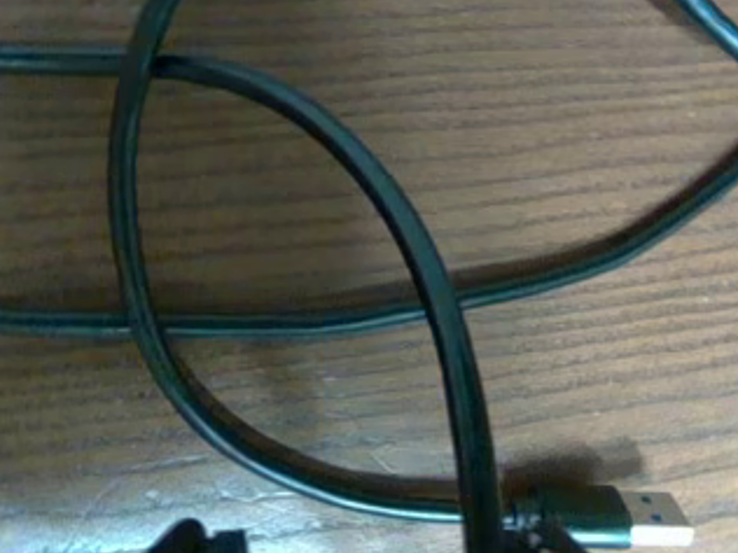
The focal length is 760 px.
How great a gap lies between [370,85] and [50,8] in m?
0.059

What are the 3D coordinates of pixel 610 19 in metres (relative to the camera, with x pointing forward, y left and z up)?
(0.163, -0.052, 0.055)

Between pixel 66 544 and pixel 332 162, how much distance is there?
85mm

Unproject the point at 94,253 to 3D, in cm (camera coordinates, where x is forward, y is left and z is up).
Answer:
(13.4, 4.9, 0.4)

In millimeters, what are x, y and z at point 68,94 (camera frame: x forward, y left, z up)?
(133, 53, 32)

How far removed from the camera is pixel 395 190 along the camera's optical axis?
0.458 ft

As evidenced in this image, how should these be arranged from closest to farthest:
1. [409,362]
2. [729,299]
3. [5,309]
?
[5,309]
[409,362]
[729,299]

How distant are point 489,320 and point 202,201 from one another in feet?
0.203

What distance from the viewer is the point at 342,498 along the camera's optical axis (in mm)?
145

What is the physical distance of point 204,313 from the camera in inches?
5.48

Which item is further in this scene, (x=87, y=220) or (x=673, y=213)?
(x=673, y=213)

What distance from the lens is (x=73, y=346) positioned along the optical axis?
0.133 m

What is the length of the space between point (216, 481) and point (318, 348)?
3.1 centimetres

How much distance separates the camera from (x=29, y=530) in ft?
0.430

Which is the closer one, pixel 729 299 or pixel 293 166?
pixel 293 166

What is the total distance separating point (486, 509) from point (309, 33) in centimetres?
9.5

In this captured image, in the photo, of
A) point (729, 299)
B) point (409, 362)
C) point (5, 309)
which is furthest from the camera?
point (729, 299)

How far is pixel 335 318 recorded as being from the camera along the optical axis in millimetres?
145

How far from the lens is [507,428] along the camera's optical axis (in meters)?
0.157

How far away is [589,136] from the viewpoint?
16.2cm

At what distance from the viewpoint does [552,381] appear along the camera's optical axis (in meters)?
0.159

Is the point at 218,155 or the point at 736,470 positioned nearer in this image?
the point at 218,155

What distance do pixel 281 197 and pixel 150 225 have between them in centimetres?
2.4
